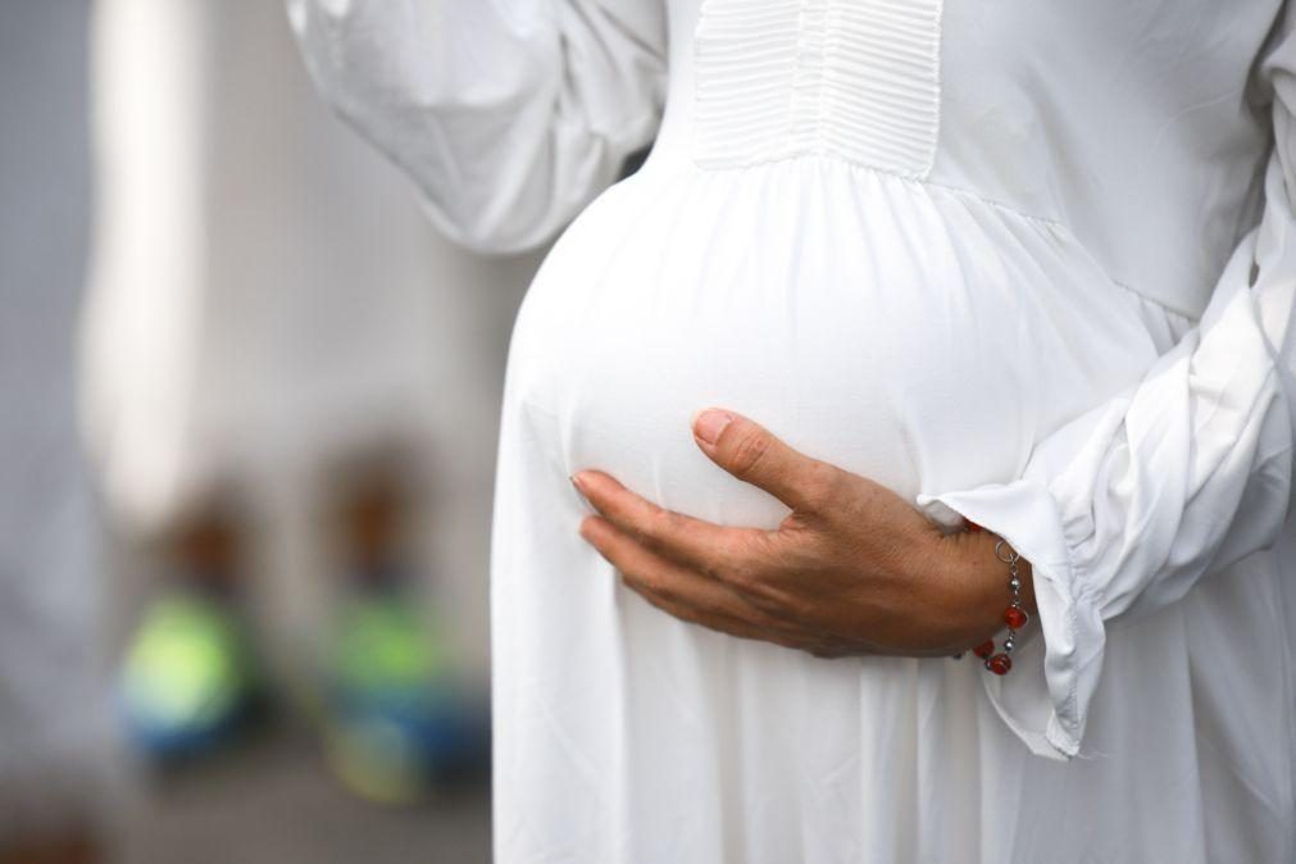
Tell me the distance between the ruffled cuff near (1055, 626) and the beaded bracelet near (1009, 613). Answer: 3.2 centimeters
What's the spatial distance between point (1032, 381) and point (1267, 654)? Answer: 17.6 centimeters
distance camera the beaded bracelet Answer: 96.9 centimeters
